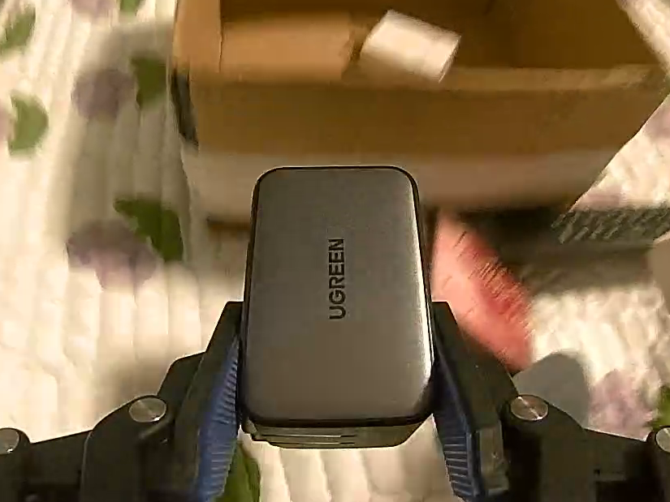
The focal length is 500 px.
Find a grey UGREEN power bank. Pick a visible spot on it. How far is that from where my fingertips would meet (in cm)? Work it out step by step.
Where the fingertips would meet: at (335, 318), depth ≈ 13.1 cm
Grey UGREEN power bank: at (338, 301), depth ≈ 10.5 cm
Forward = object depth - fingertip depth = 10.5 - 13.1 = -2.6 cm
Right of the fingertips ≈ 0.1 cm
Down from the fingertips ≈ -1.1 cm
Distance = sqrt(forward^2 + right^2 + down^2) = sqrt((-2.6)^2 + 0.1^2 + (-1.1)^2) = 2.8 cm
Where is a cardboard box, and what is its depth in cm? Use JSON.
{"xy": [550, 81], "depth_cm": 17.4}
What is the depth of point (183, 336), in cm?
19.7
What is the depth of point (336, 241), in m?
0.114
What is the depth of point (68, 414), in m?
0.152
